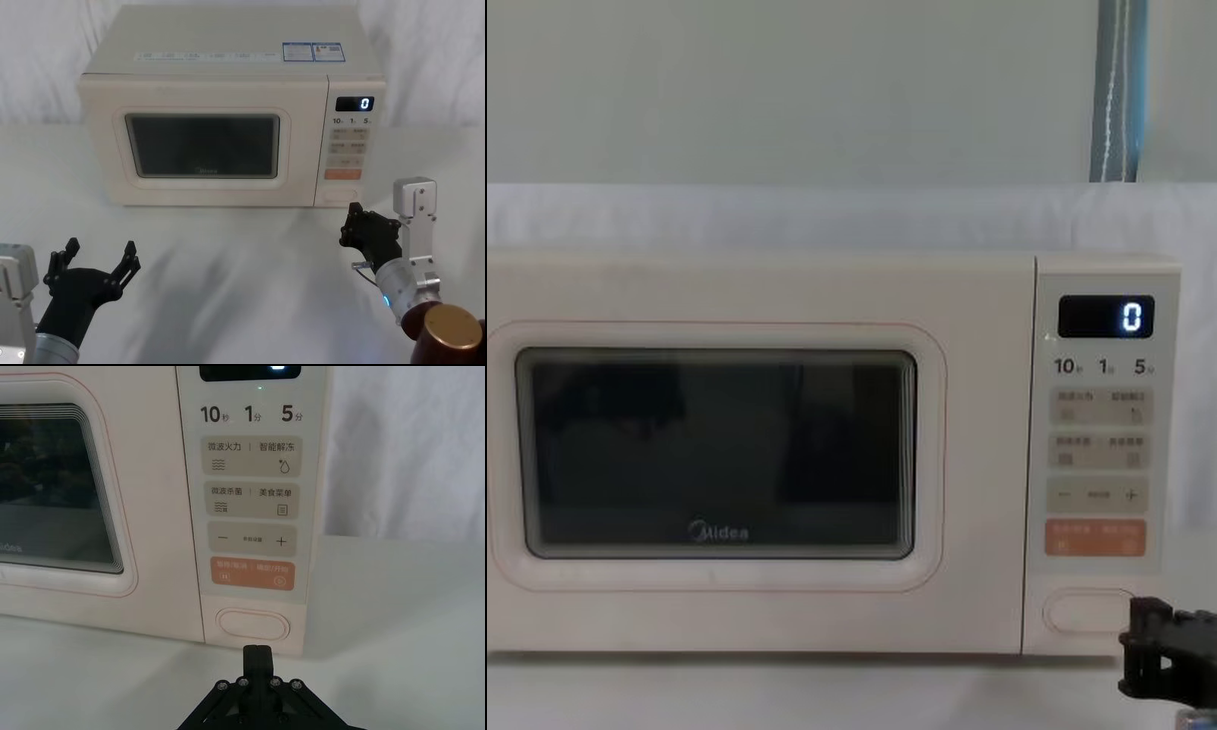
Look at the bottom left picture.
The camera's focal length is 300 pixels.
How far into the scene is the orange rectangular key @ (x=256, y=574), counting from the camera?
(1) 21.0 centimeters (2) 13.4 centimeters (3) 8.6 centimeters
1
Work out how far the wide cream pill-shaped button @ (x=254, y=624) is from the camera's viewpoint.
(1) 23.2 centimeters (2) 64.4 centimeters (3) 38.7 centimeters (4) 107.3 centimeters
1
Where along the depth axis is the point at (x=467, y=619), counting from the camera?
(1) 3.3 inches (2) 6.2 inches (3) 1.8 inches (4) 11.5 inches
4
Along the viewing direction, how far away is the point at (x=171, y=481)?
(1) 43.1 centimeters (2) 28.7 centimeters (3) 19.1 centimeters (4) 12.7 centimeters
3
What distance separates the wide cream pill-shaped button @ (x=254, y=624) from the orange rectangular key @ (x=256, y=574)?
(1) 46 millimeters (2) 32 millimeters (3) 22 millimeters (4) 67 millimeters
1
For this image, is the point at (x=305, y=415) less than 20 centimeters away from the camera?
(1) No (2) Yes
2
